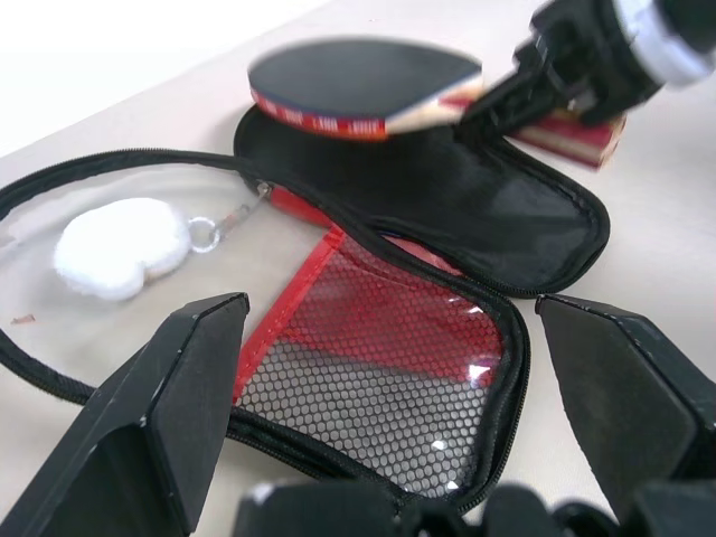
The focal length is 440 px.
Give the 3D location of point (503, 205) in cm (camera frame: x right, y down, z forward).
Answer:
(9.5, -4.2, 28.8)

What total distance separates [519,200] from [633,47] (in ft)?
0.363

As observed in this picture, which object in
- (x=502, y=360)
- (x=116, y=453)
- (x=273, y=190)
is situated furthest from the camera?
(x=273, y=190)

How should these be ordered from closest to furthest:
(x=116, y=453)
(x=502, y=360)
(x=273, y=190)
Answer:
(x=116, y=453) < (x=502, y=360) < (x=273, y=190)

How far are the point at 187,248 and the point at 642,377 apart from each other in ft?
0.763

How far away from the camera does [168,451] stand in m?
0.062

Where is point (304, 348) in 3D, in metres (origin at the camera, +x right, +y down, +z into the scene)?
(-0.024, 0.036, 0.204)

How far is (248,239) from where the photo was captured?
0.272 meters

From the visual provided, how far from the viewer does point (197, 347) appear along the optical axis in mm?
72

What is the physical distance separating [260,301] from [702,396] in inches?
8.02

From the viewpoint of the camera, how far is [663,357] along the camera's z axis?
0.068 metres

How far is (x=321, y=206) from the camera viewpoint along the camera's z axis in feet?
0.845

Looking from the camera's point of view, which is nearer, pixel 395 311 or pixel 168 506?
pixel 168 506

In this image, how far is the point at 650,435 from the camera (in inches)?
2.60

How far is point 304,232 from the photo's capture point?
276 millimetres

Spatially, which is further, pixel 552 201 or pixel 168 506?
pixel 552 201

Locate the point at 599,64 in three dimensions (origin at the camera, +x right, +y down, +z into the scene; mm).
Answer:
(116, -99, 210)

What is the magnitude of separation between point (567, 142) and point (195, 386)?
258 mm

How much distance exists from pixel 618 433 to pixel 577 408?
13 millimetres

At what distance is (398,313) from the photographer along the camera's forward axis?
0.220 metres

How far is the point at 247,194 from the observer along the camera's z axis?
0.299 m

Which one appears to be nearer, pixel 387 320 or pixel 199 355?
pixel 199 355

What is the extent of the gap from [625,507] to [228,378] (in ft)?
0.241
